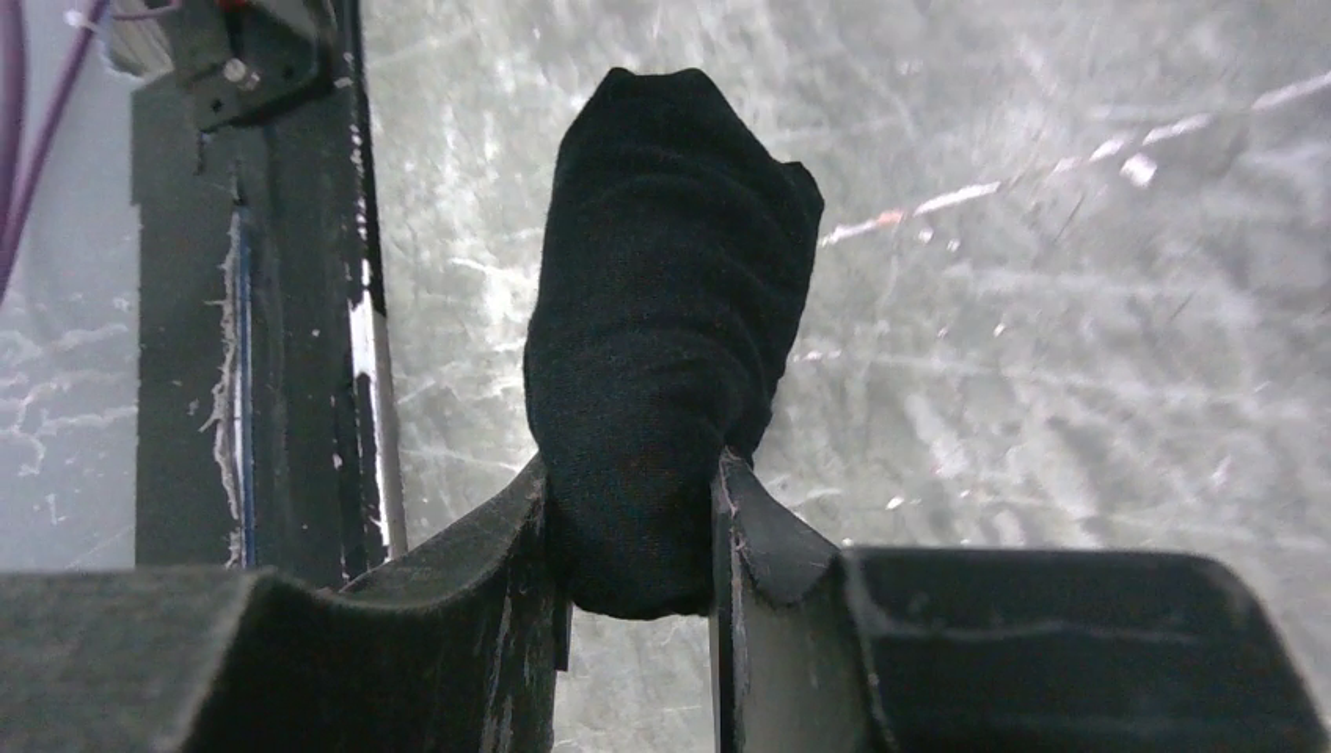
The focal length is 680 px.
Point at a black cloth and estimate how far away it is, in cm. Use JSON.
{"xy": [681, 223], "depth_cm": 13.0}
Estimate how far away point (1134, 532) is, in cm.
17.5
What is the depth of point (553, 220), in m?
0.138
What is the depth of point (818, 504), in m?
0.200
